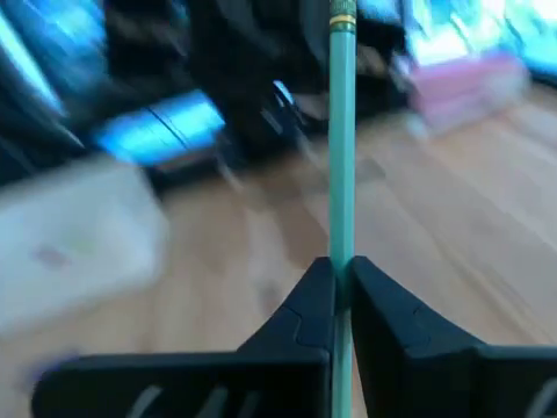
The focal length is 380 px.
<question>Does the spot at pixel <500, 276> or the teal pen at <339, 138> sit farther from the camera?
A) the spot at pixel <500, 276> B) the teal pen at <339, 138></question>
<answer>A</answer>
<question>Could you work out the distance between the teal pen at <339, 138> and the spot at pixel <360, 136>?
A) 40 centimeters B) 60 centimeters C) 27 centimeters D) 88 centimeters</question>
<answer>A</answer>
<question>please estimate depth for the spot at pixel <479, 376>
Report lengths in centimetres.</question>
<answer>4 centimeters</answer>
